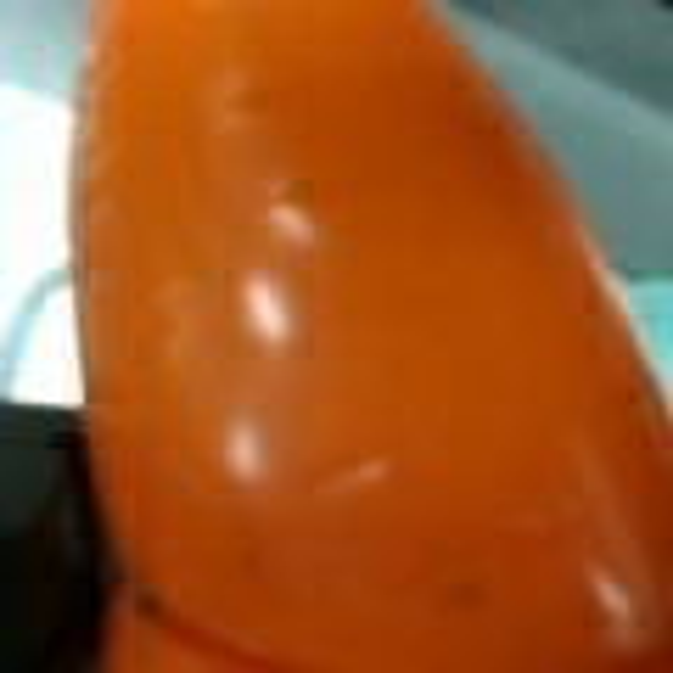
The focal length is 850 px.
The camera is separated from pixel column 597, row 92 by 19.0 centimetres.
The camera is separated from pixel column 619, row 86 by 18.9 centimetres.
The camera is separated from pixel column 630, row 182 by 19.2 centimetres.
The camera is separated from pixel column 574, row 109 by 19.1 centimetres.
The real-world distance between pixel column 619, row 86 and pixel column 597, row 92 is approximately 0.5 centimetres.
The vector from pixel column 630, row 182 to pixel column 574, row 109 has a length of 2.1 centimetres.
